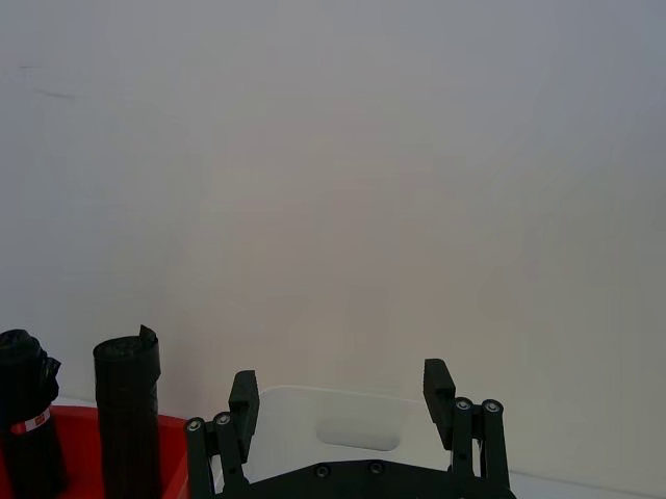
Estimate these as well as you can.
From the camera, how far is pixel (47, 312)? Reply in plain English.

About 46.4 centimeters from the camera.

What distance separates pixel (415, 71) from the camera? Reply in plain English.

33.9 centimeters.

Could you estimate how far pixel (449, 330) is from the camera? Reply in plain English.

The camera is 40.5 centimeters from pixel (449, 330).

